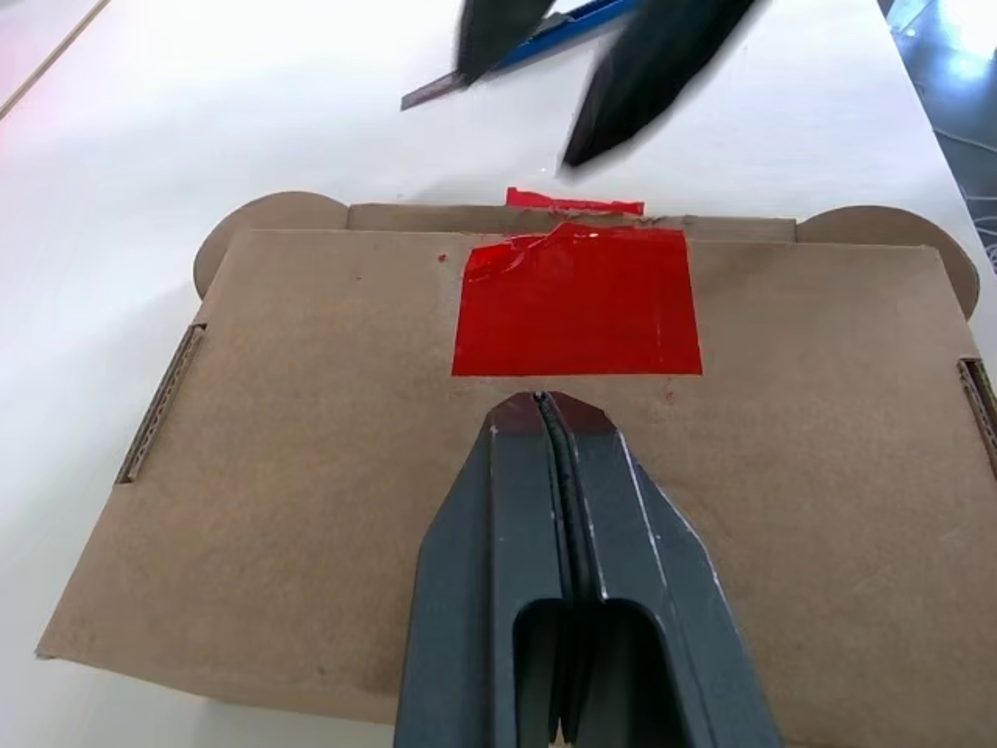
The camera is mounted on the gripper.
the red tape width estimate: 0.045 m
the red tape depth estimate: 0.121 m
